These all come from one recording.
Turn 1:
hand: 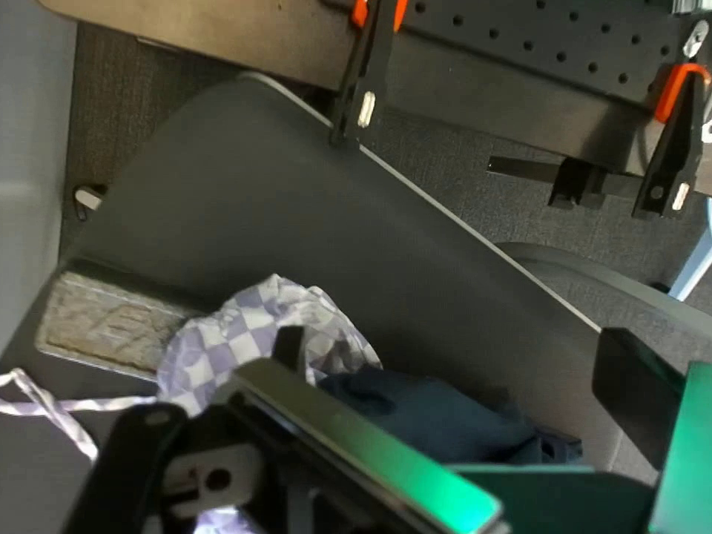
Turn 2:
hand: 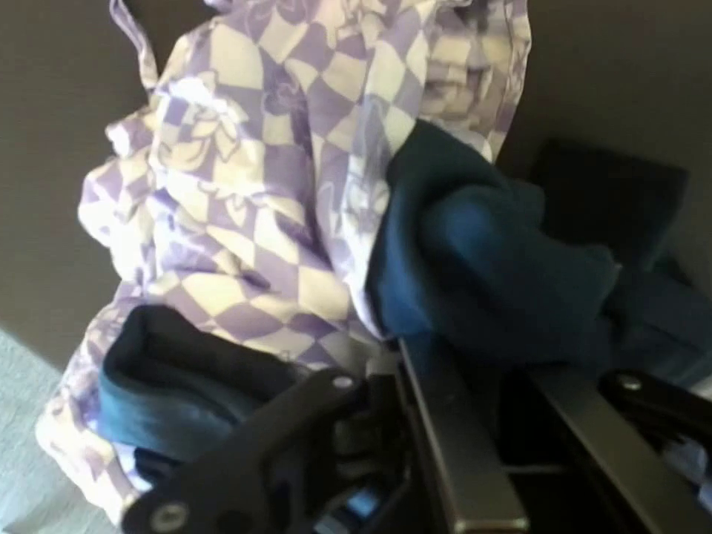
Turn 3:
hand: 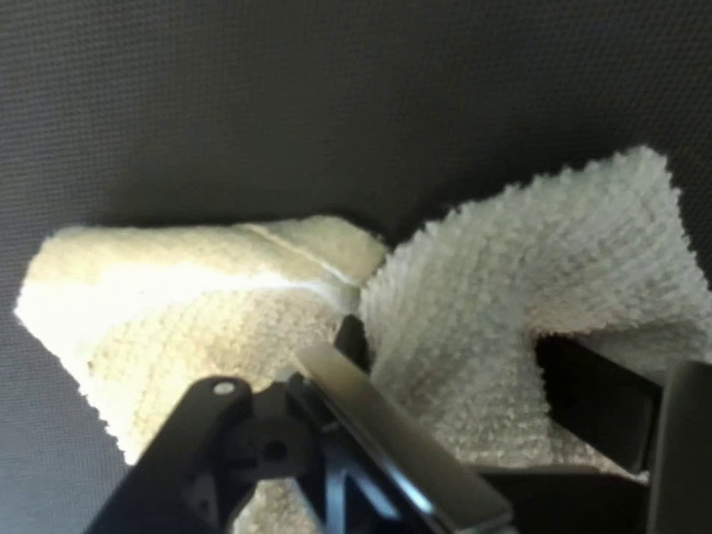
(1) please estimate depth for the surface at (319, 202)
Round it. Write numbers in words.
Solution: Seven inches
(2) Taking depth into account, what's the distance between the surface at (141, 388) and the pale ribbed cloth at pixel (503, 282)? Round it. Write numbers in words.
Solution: Four inches
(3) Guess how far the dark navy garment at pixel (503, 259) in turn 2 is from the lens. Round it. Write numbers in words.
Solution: Five inches
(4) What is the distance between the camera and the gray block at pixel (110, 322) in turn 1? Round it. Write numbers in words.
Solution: Twelve inches
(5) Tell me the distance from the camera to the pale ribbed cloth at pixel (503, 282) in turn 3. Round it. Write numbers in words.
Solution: Six inches
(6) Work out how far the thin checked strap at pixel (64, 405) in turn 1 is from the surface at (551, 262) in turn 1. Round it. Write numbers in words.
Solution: Fourteen inches
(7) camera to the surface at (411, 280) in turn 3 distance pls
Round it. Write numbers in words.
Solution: Six inches
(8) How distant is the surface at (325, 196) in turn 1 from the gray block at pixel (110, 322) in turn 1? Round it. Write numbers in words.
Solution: Six inches
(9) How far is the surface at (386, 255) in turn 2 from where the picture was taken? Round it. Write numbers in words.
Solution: Six inches
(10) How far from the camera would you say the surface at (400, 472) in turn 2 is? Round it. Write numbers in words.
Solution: Five inches
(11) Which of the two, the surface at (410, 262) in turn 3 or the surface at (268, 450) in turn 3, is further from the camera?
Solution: The surface at (410, 262) in turn 3
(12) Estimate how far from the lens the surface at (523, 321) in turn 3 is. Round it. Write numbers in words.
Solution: Six inches
